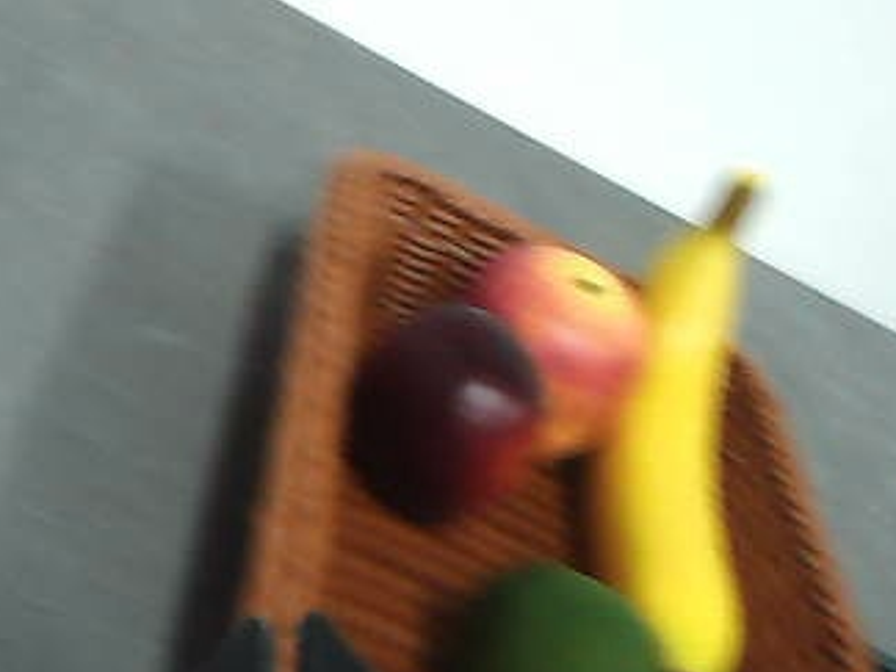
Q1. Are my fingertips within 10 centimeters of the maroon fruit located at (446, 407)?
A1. No.

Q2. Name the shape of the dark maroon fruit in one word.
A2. Round

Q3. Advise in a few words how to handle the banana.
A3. Grip gently to avoid bruising

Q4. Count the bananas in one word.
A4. One

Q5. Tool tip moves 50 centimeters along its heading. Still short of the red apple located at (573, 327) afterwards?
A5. No.

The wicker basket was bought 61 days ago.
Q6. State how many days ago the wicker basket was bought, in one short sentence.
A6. The wicker basket was bought 61 days ago.

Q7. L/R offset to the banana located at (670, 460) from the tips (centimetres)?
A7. Right by 12.7 centimeters.

